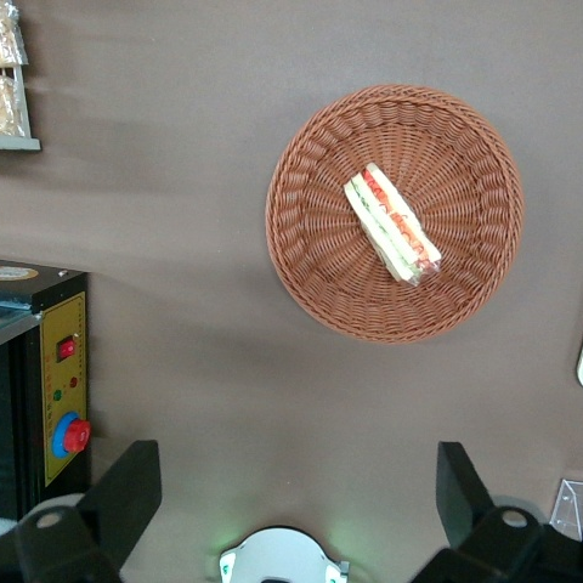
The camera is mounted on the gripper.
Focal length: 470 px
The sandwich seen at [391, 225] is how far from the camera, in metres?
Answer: 0.503 m
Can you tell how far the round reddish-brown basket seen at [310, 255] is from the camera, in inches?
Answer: 23.3 in
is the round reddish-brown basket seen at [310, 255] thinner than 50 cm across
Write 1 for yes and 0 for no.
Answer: 1
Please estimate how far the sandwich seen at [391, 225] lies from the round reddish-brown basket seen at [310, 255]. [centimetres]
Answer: 13.1 cm
